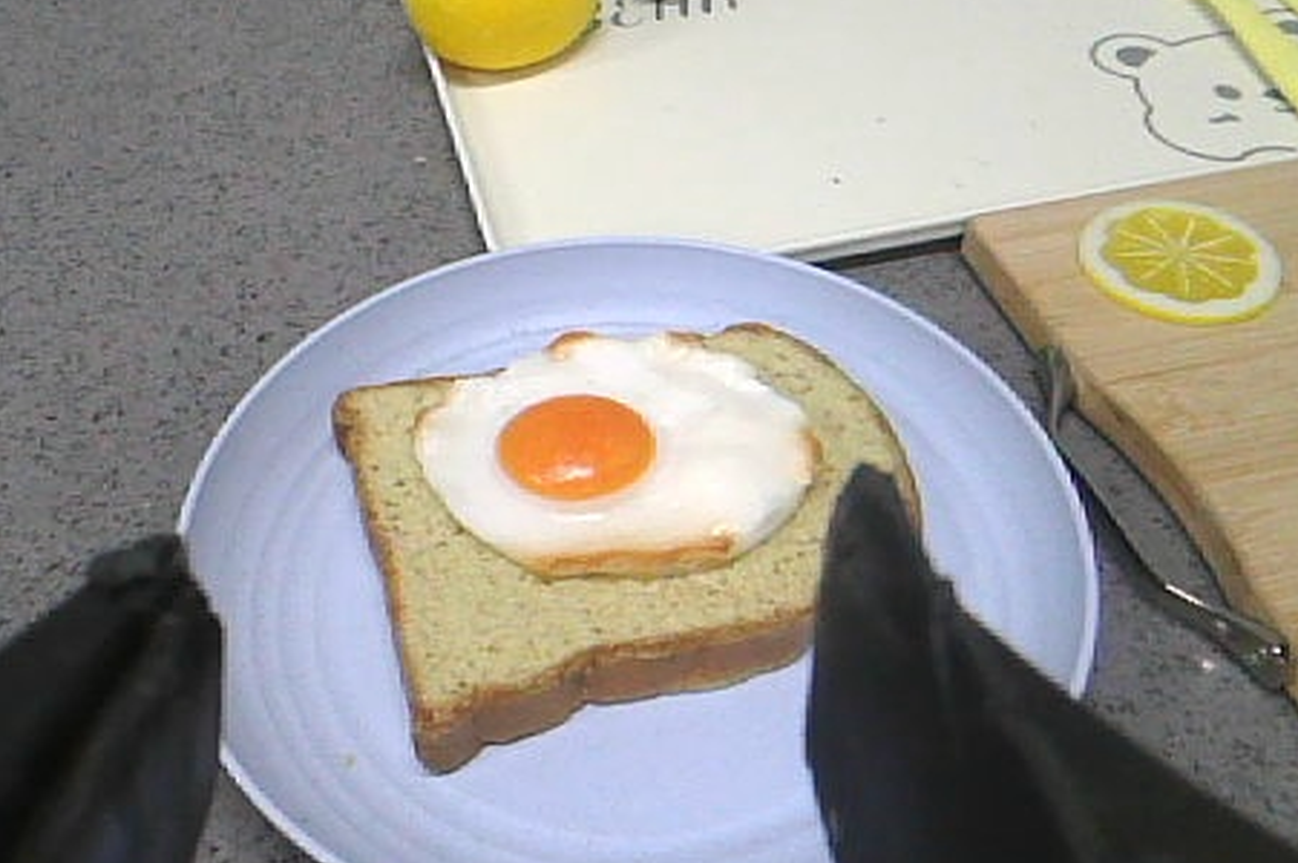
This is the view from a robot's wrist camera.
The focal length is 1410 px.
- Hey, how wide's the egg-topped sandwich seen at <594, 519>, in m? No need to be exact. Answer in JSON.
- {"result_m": 0.14}
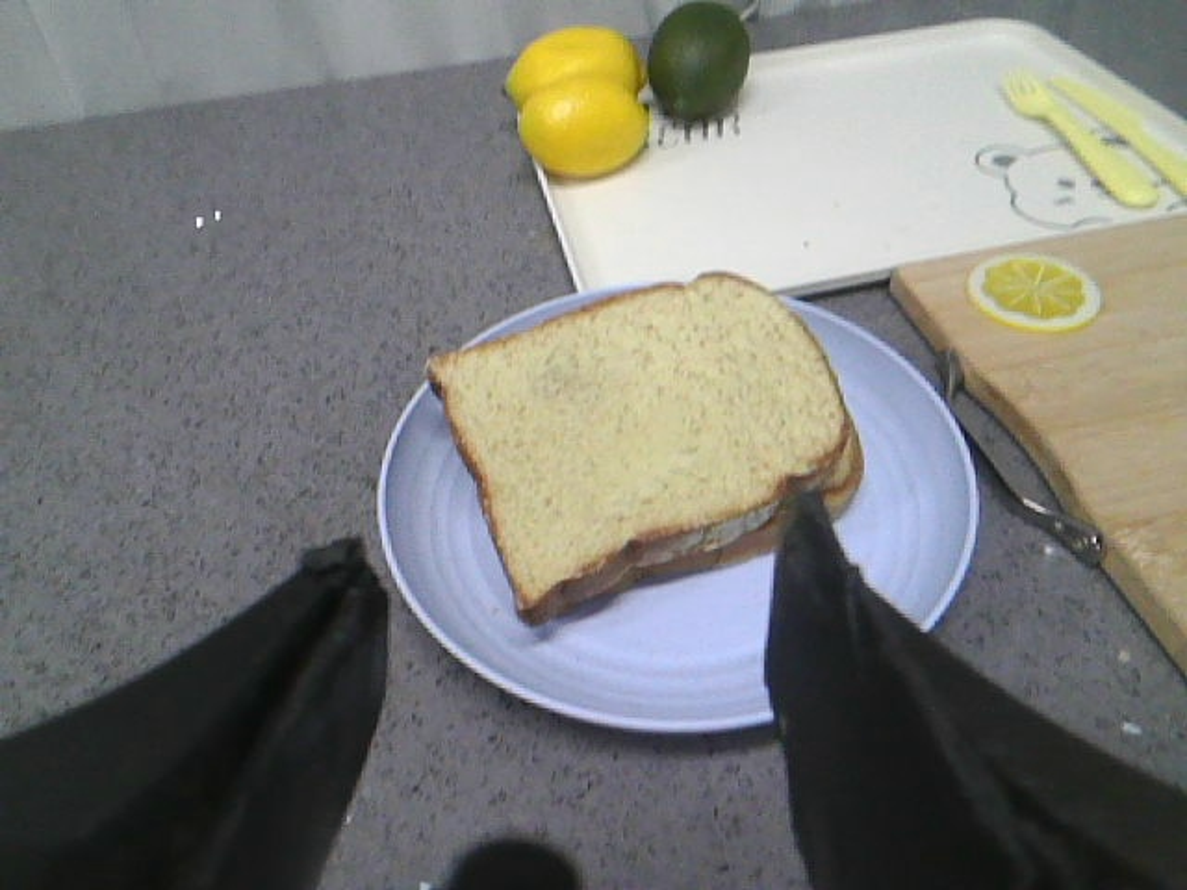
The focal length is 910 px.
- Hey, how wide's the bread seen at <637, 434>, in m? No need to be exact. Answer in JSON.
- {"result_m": 0.14}
